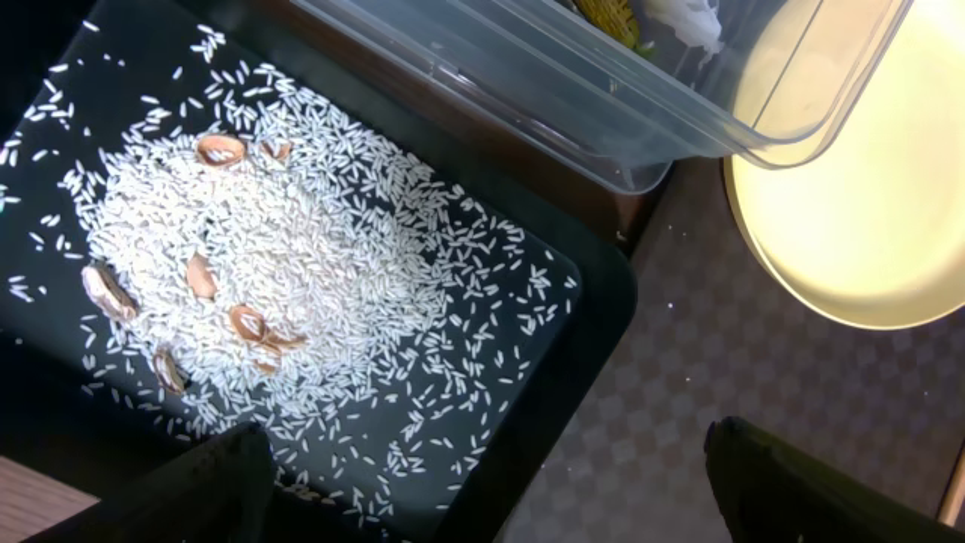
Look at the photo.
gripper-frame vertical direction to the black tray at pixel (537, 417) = down
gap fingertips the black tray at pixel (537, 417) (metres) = 0.146
